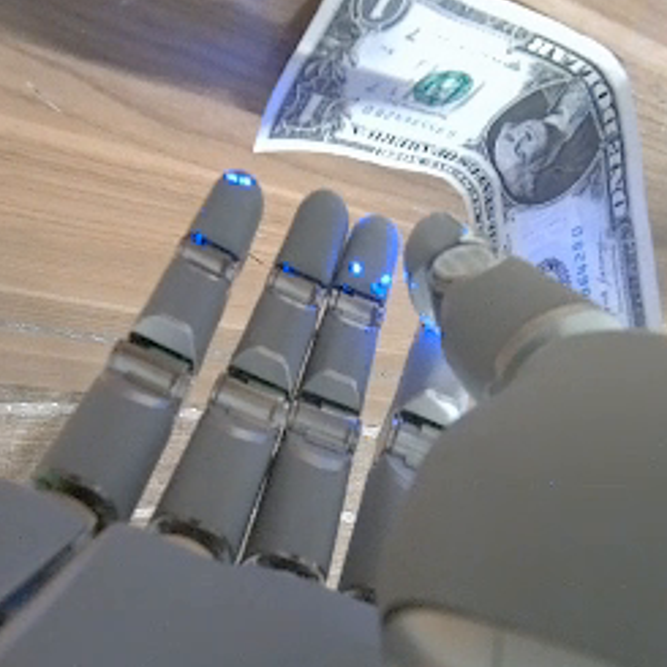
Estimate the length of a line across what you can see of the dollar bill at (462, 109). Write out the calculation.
Physical size ≈ 9.0 cm
Edges: (306, 35), (641, 194)
Size in the image = √((641 - 306)² + (194 - 35)²) = 371 px
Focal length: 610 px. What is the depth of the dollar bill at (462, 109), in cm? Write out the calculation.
Distance from the camera = focal length × physical size / size in the image = 610 × 9.0 / 371 = 14.8 cm
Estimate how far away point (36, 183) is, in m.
0.226
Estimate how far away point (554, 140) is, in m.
0.171
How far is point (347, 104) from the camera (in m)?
0.168
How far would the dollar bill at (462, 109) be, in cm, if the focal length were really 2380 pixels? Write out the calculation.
Distance from the camera = focal length × physical size / size in the image = 2380 × 9.0 / 371 = 57.7 cm
